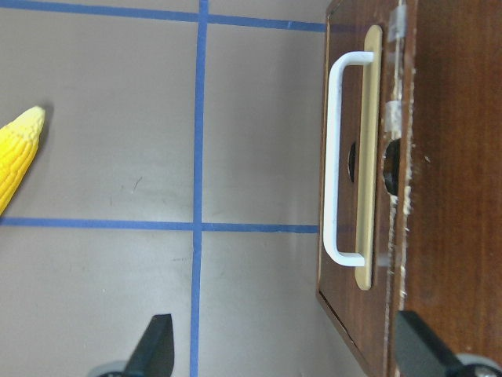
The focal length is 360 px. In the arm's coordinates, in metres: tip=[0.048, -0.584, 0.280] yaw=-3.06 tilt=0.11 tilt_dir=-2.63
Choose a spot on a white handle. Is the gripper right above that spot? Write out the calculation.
White handle: pixel (332, 158)
Spot straight below the gripper: (241, 221)
Gap right in the image: about 0.068 m
Gap up in the image: about 0.073 m
Image right, in the arm's axes = (cos(yaw), sin(yaw)) = (cos(-3.06), sin(-3.06)) = (-0.997, -0.082)
Image up, in the arm's axes = (-sin(yaw), cos(yaw)) = (0.082, -0.997)
Move = gap right * image right + gap up * image up = 0.068 * (-0.997, -0.082) + 0.073 * (0.082, -0.997) = (-0.062, -0.078) m
Target = tip + move = (0.048, -0.584) + (-0.062, -0.078) = (-0.014, -0.662) m
Length of the move = sqrt((-0.062)^2 + (-0.078)^2) = 0.100 m
Lined up (within 0.02 m)? 0.100 >= 0.02, so no
